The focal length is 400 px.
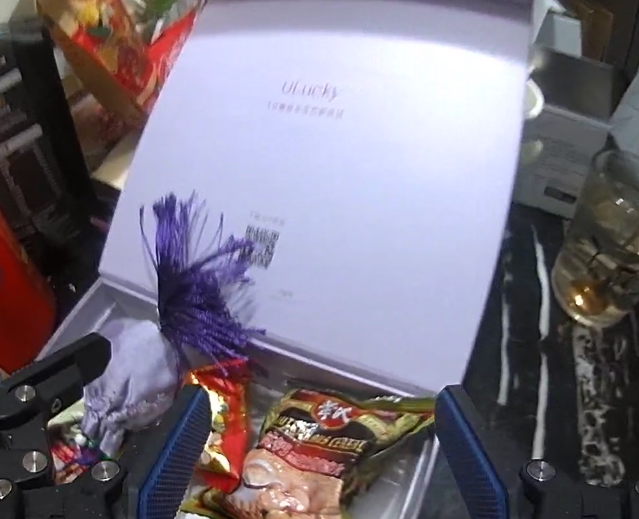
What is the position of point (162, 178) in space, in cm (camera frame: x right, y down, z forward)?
(-9.4, -4.9, 22.3)

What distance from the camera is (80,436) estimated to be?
0.185m

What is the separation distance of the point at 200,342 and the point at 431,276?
0.365 feet

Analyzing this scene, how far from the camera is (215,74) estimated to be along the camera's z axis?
0.735ft

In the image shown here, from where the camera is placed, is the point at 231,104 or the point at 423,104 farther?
the point at 231,104

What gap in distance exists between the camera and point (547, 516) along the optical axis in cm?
5.7

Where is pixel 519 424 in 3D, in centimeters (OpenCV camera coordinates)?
(12.1, 9.9, 20.4)

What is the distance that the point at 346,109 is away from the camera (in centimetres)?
19.4

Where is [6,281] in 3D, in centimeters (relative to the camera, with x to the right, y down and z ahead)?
(-22.2, 1.2, 21.7)

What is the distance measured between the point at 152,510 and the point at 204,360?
0.122m

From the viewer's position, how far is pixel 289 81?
207mm

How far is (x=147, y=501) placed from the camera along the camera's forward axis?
0.066 metres

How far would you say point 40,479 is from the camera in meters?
0.069

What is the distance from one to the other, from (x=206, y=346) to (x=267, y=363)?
0.034 m

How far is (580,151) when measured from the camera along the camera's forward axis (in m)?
0.272

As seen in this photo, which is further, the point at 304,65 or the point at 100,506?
the point at 304,65

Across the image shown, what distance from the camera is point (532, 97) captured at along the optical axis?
227 mm

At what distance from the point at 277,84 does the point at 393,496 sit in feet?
0.759

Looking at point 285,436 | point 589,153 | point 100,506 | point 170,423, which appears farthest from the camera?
point 589,153

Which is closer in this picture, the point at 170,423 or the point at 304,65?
the point at 170,423

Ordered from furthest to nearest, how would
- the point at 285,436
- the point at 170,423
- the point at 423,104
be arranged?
the point at 423,104
the point at 285,436
the point at 170,423

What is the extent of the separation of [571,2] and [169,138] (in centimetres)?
92.3

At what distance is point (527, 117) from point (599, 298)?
0.436 ft
